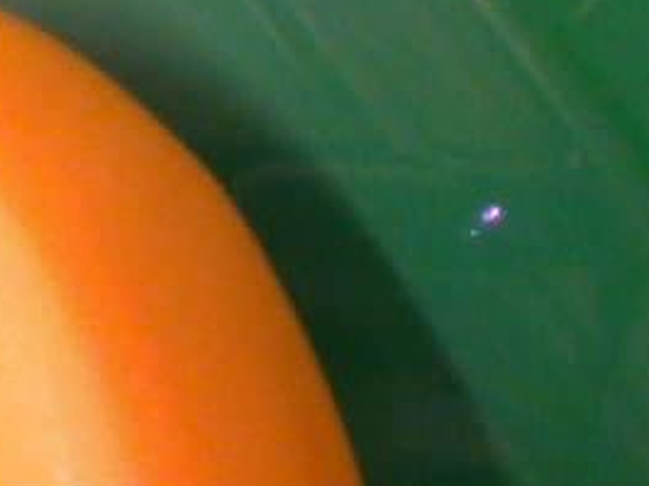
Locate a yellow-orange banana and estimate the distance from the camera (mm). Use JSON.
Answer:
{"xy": [76, 391], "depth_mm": 112}

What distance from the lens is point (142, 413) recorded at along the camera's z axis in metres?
0.112

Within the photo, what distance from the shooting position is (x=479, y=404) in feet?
0.493

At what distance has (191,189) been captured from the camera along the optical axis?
0.126 m

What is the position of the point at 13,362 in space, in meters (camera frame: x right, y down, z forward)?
(-0.024, 0.009, 0.113)

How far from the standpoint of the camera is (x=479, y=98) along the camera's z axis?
14.9cm

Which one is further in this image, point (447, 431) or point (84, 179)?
point (447, 431)

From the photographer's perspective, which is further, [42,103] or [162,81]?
[162,81]

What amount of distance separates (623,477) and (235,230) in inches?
1.94

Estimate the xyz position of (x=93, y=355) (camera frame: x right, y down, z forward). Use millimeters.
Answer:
(-18, 9, 113)

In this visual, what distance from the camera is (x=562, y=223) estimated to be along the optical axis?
5.90 inches

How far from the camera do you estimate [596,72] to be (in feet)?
0.491

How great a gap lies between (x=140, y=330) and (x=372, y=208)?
0.041 m

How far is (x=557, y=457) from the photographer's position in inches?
5.92

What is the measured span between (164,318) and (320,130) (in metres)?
0.039

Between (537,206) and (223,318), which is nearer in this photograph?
(223,318)

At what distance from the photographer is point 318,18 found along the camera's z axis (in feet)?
0.489

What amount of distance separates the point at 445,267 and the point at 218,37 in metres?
0.032
